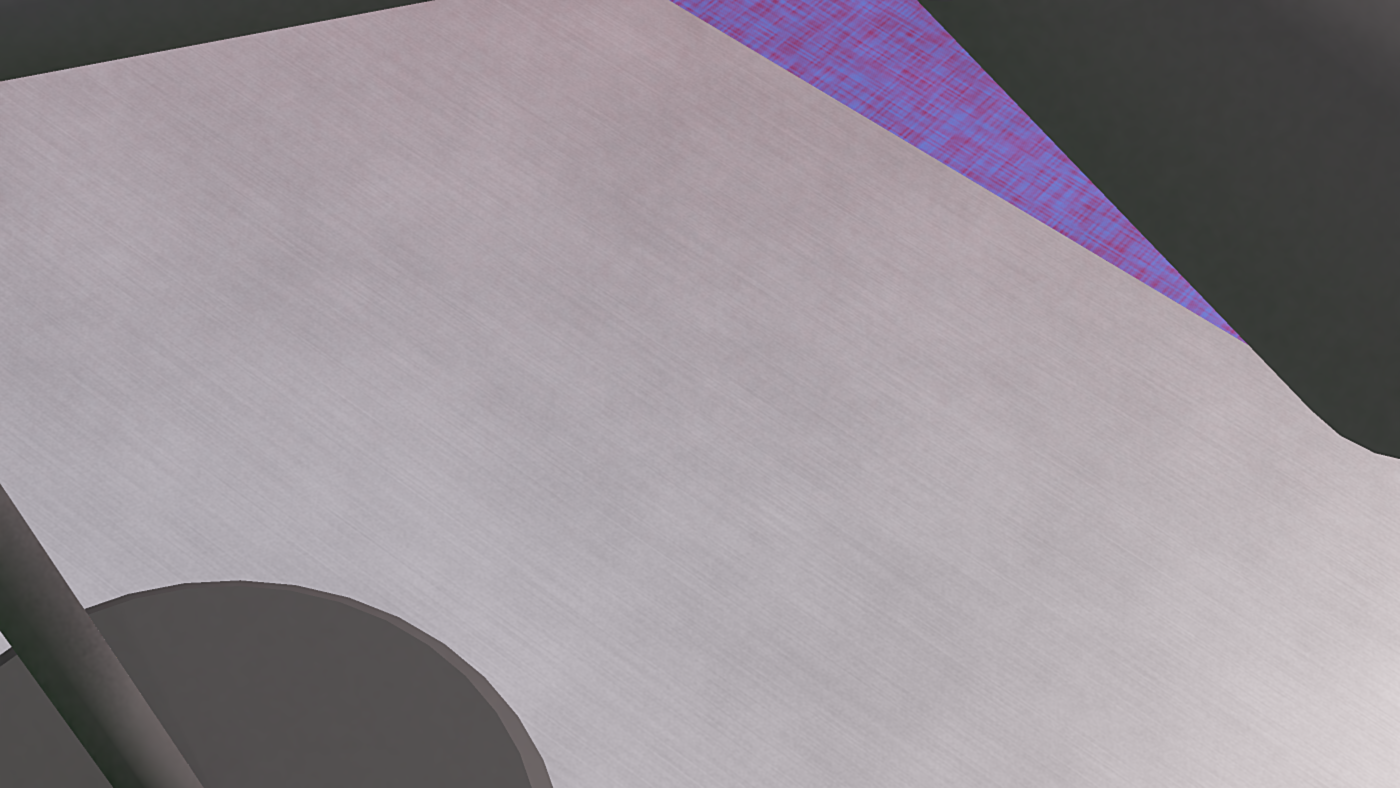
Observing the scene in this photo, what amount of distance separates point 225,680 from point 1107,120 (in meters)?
0.227

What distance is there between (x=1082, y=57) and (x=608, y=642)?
236 millimetres

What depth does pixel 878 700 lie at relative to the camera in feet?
1.578

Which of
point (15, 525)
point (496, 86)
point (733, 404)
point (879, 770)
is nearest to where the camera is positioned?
point (15, 525)

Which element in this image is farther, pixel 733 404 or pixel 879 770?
pixel 733 404

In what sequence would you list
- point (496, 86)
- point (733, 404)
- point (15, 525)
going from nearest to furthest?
1. point (15, 525)
2. point (733, 404)
3. point (496, 86)

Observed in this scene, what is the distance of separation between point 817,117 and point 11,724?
0.249 meters

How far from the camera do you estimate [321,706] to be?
1.452 feet

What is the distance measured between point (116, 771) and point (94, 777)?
3.7 centimetres

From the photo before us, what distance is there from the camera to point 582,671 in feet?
1.563

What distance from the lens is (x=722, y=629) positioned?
1.599 feet

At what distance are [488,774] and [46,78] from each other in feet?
0.717

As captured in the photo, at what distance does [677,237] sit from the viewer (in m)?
0.557

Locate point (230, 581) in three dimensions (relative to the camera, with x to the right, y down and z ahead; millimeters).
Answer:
(-88, 35, 463)

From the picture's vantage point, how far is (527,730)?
1.529ft

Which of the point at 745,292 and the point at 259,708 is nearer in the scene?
the point at 259,708

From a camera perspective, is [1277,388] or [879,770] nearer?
[879,770]

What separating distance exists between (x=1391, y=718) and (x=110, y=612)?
250mm

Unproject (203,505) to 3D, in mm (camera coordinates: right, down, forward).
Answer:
(-98, 22, 491)

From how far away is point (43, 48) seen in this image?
0.279 m

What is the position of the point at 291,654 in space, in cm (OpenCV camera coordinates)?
(-7.4, 4.7, 44.9)

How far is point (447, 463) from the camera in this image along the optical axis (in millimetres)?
506

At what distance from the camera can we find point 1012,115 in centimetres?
184.6
